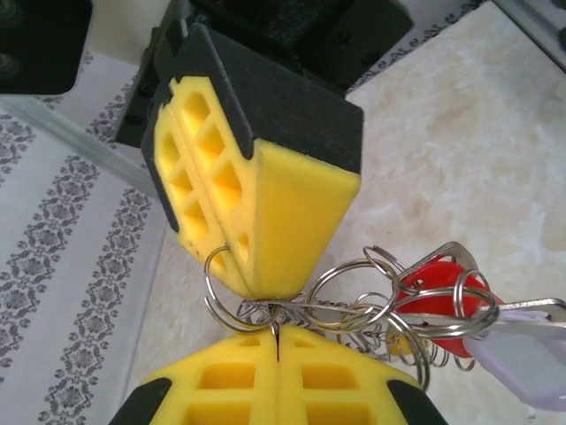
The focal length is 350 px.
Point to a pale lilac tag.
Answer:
(531, 362)

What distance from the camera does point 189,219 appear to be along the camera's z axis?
10.4 cm

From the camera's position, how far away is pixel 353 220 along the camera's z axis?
43.0 cm

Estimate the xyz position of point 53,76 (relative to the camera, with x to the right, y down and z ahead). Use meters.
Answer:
(-0.069, -0.043, 0.106)

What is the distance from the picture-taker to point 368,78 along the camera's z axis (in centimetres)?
55.9

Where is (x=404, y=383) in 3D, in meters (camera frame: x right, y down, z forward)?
(0.023, 0.031, 0.063)

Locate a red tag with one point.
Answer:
(434, 281)

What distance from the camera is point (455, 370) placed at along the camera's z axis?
27.7 cm

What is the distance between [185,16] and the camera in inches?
3.72

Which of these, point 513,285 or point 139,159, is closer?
point 513,285

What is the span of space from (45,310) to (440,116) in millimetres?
665

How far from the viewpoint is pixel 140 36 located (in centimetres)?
12.3

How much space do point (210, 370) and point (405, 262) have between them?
319mm

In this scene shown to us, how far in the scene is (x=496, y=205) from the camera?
0.320 m

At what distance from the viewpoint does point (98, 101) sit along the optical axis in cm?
67.5

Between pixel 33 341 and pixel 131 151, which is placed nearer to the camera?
pixel 33 341

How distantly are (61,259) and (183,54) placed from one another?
2.168ft

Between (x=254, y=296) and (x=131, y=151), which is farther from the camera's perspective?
(x=131, y=151)

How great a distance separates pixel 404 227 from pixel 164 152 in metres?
0.319
